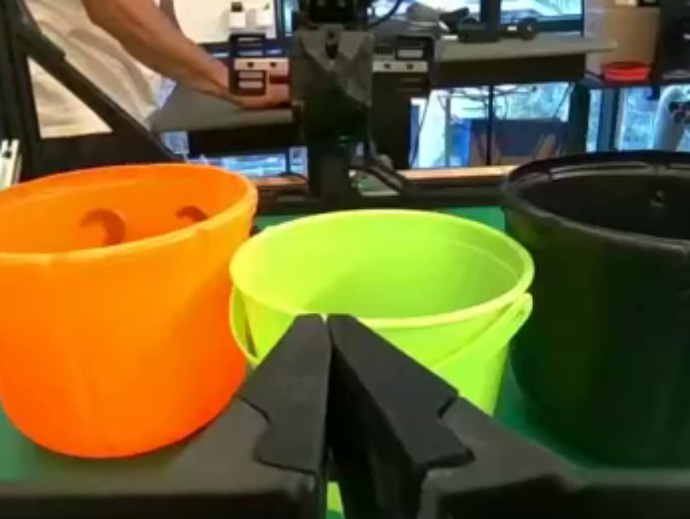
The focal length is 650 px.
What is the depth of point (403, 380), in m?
0.079
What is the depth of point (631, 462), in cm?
31.3
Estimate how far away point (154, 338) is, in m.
0.325
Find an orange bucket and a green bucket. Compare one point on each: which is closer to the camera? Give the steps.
Orange bucket: pixel (86, 256), depth ≈ 29.2 cm
Green bucket: pixel (413, 270), depth ≈ 38.5 cm
Depths: 29.2 < 38.5
Closer: orange bucket
